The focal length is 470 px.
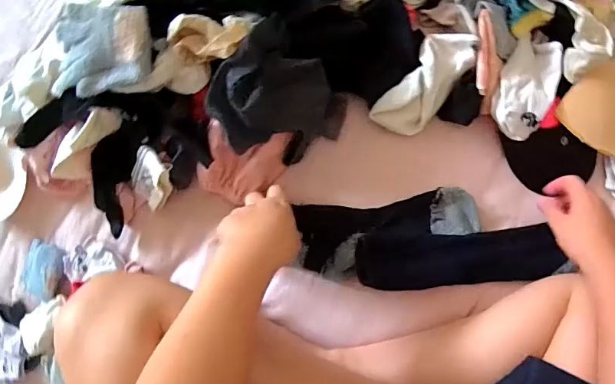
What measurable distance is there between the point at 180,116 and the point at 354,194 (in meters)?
0.229

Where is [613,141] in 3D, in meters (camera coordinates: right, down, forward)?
(0.365, -0.076, 0.486)

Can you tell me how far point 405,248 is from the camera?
50.9 cm

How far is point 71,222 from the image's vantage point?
22.96 inches

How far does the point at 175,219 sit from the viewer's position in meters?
0.570

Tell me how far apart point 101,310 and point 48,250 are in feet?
0.792

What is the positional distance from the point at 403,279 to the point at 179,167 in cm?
29.8

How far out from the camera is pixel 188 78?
51.9 cm

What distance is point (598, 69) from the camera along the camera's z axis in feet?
1.540

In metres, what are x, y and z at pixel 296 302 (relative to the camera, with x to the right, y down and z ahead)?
(-0.015, 0.125, 0.530)

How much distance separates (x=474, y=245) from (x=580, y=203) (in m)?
0.144

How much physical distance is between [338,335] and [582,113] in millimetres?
389

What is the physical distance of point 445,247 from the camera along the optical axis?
0.517 m

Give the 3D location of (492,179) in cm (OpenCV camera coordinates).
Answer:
(21.6, -1.9, 52.7)

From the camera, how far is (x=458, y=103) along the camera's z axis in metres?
0.521

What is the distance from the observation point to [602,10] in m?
0.479

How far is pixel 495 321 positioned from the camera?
444 mm
